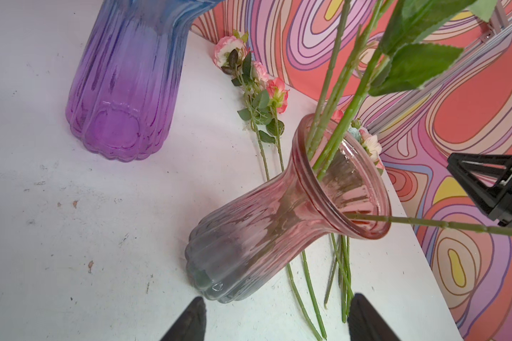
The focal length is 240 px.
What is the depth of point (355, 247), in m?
0.51
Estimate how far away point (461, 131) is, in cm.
73.1
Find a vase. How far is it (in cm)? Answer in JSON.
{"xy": [244, 242], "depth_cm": 22.0}
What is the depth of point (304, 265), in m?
0.39
